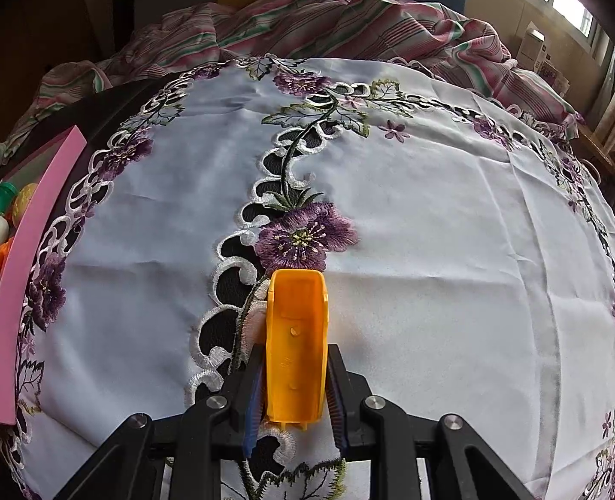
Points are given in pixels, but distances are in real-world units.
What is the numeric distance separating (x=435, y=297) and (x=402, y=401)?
0.062 metres

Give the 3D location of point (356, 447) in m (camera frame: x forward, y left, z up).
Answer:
(0.059, -0.015, -0.055)

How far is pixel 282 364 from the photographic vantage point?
0.105 m

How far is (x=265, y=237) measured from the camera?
151 mm

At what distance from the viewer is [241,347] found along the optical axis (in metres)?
0.118

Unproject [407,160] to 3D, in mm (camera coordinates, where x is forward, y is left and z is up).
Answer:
(196, -81, 74)

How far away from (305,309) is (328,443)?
0.064 m

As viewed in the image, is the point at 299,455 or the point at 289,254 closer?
the point at 299,455

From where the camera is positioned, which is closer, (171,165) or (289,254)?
(289,254)

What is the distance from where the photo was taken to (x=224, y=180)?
0.570ft

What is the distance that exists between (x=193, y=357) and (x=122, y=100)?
39.7 centimetres

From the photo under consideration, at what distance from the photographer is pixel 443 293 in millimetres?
139

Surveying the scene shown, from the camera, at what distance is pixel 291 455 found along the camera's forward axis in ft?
0.300

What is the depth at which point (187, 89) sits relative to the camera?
0.836 ft

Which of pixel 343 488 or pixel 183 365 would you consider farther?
pixel 183 365

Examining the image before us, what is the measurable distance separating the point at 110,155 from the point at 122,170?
0.041 m

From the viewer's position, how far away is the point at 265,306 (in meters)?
0.130
